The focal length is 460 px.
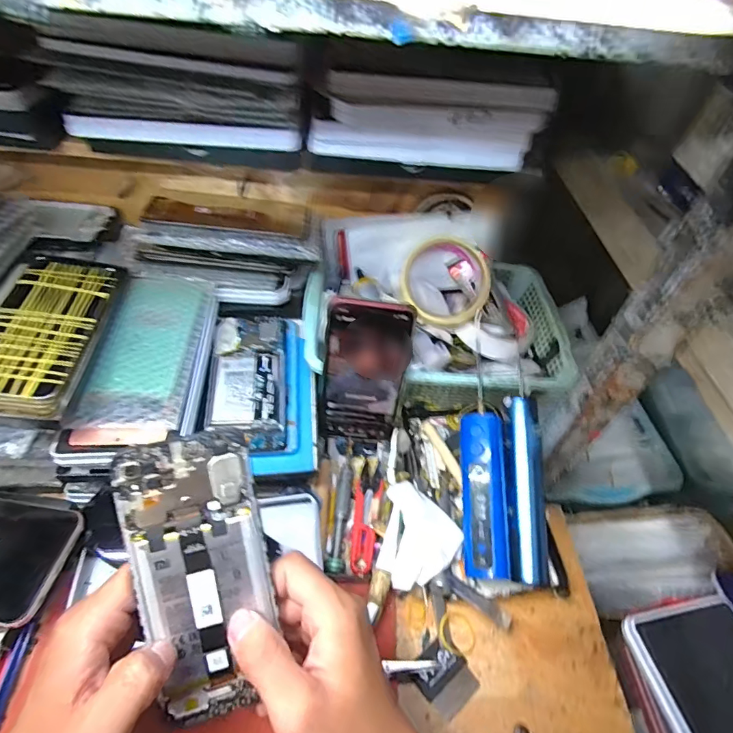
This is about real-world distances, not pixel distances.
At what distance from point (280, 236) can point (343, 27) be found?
284 millimetres

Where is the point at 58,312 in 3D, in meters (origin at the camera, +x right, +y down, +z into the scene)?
(-0.261, -0.046, 0.387)

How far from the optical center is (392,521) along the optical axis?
1.244ft

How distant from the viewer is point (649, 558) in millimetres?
491

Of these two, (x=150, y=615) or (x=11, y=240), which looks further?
(x=11, y=240)

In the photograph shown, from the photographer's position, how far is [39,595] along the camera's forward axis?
0.31m

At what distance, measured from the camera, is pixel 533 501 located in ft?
1.27

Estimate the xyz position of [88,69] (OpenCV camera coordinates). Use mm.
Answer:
(-195, -208, 320)

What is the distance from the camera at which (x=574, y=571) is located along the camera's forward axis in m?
0.39

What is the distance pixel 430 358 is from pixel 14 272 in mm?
385

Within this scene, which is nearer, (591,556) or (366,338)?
(366,338)

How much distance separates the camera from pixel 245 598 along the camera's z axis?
26.4 cm

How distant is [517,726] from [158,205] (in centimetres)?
53.3

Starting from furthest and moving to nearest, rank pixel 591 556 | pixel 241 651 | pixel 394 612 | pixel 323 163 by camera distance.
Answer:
1. pixel 591 556
2. pixel 323 163
3. pixel 394 612
4. pixel 241 651

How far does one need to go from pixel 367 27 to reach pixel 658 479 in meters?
0.61

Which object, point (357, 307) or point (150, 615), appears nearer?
point (150, 615)

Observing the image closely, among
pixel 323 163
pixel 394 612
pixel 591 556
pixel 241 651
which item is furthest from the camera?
pixel 591 556

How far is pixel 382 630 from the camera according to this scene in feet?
1.13

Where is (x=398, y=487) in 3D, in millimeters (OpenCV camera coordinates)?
(28, 105, 398)

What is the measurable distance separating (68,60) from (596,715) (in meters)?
0.59

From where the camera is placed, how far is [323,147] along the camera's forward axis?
0.38m

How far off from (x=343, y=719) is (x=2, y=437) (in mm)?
292

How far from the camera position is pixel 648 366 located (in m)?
0.31
